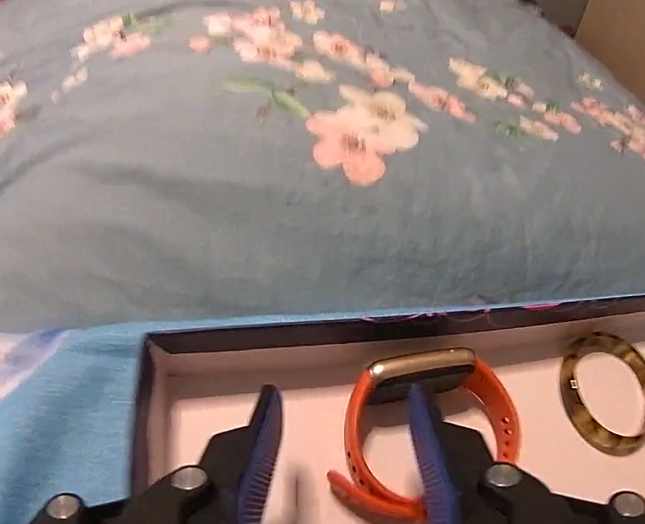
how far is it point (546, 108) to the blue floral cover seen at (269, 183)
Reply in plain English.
Straight-line distance, point (546, 108) to the blue floral cover seen at (269, 183): 50.8 cm.
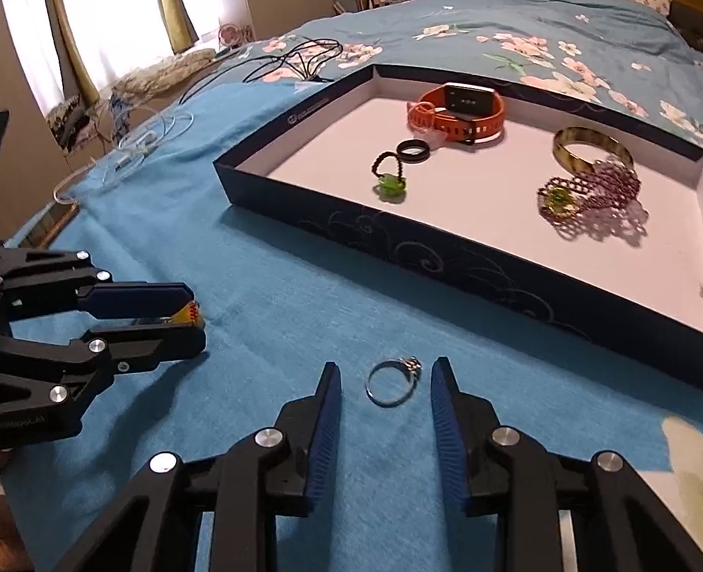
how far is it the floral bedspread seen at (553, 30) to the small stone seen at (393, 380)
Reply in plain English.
Straight-line distance, the floral bedspread seen at (553, 30) to the small stone seen at (393, 380): 105.7 cm.
